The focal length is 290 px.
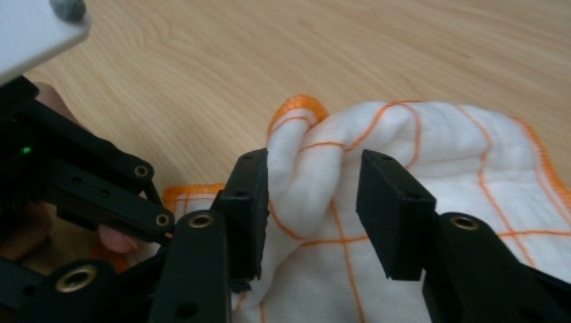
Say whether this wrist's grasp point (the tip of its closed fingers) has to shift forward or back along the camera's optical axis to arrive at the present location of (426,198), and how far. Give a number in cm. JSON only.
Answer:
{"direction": "back", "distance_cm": 4.2}

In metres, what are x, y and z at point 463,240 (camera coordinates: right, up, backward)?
(0.038, -0.017, -0.062)

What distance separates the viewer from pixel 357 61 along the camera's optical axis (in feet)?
0.799

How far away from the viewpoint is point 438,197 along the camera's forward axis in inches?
6.56

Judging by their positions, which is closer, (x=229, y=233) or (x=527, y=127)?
(x=229, y=233)

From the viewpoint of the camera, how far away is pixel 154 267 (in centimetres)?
6.2

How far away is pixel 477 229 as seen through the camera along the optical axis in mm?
65

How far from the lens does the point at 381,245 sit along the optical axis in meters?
0.081

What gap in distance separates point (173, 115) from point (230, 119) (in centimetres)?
4.6

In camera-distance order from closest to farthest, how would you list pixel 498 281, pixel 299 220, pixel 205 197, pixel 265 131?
1. pixel 498 281
2. pixel 299 220
3. pixel 205 197
4. pixel 265 131

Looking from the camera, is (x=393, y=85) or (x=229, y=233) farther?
(x=393, y=85)

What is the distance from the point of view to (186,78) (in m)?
0.245

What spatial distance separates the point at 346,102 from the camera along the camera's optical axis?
8.49 inches

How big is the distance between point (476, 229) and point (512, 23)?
0.291 metres

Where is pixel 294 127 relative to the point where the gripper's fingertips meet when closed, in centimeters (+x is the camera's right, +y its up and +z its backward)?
(-0.5, 2.1, -0.8)

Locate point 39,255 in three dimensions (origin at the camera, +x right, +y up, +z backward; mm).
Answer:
(-135, -52, -160)

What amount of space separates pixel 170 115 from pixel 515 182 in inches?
9.13

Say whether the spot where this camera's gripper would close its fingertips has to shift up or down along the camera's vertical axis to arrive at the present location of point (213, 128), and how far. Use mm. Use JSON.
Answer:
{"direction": "up", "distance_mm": 30}

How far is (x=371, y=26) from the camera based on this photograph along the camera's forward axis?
27.3cm

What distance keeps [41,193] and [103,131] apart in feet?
0.395

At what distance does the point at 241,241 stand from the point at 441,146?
13.3 centimetres

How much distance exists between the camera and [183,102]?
22.8cm

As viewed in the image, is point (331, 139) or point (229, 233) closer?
point (229, 233)

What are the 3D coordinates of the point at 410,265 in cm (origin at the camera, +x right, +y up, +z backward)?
(3.2, -2.6, -7.4)

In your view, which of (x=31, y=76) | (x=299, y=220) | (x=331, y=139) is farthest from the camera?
(x=31, y=76)

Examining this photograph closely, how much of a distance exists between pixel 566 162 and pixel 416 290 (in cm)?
12.9

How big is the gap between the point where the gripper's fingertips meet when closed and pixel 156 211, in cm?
6.2
